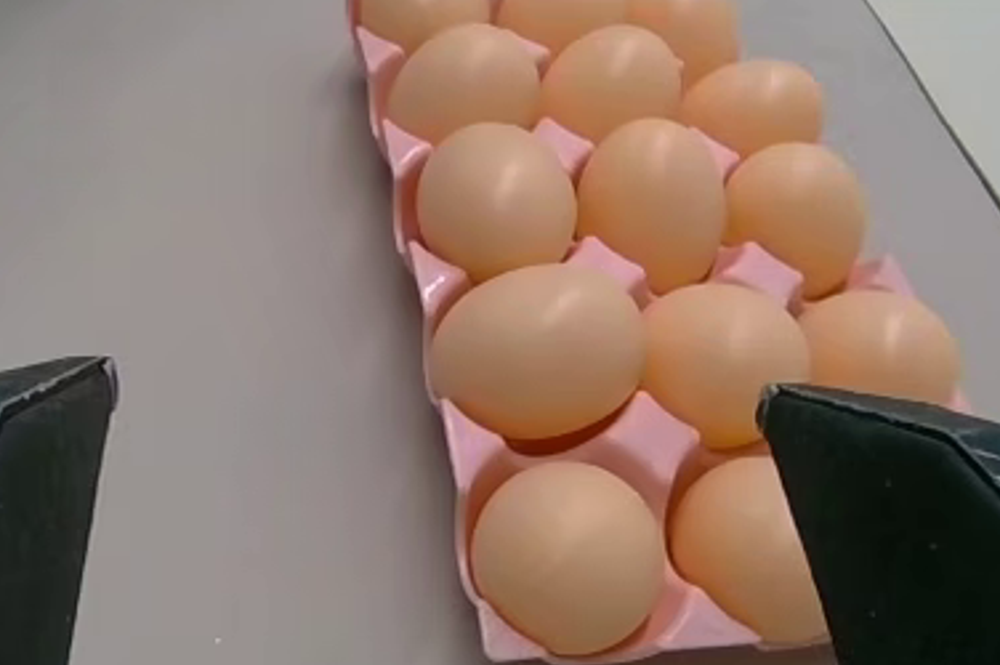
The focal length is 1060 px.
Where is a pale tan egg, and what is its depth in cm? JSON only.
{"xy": [565, 549], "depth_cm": 20.3}
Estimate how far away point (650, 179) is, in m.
0.272
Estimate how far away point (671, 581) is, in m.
0.222
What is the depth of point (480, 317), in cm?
23.7
